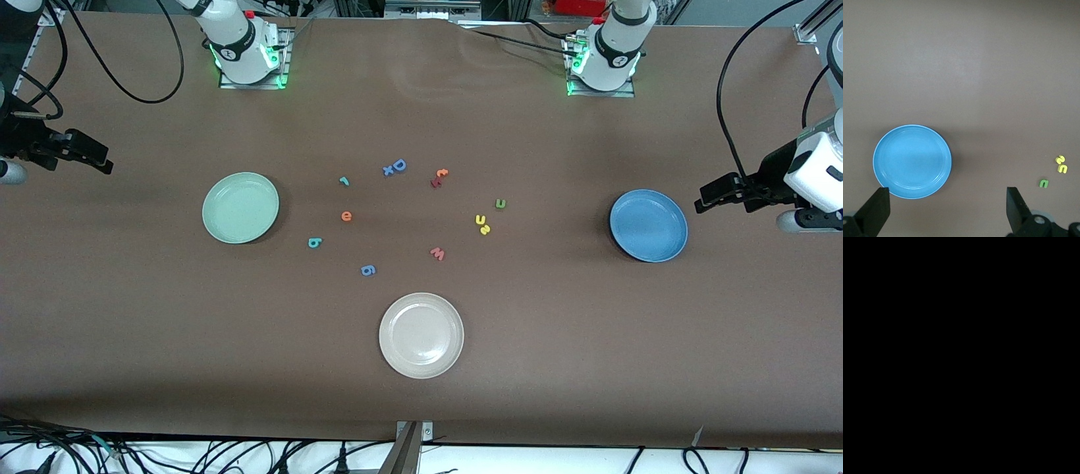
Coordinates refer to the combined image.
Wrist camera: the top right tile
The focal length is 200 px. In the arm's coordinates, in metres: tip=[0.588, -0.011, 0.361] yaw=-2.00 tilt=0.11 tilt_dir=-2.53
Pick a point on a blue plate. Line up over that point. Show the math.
Blue plate: pixel (912, 161)
Going straight down, the gripper lands at: (944, 119)
Offset right in the image ≈ -0.087 m
Offset up in the image ≈ -0.109 m
Image right, in the arm's axes = (cos(yaw), sin(yaw)) = (cos(-2.00), sin(-2.00)) = (-0.416, -0.909)
Image up, in the arm's axes = (-sin(yaw), cos(yaw)) = (0.909, -0.416)
Move = offset right · image right + offset up · image up = -0.087 · (-0.416, -0.909) + (-0.109) · (0.909, -0.416) = (-0.063, 0.124) m
Goal = tip + move = (0.588, -0.011) + (-0.063, 0.124) = (0.525, 0.113) m
Length of the move = √((-0.063)² + 0.124²) = 0.139 m
Lined up before the move (within 0.02 m)? 0.139 ≥ 0.02, so no
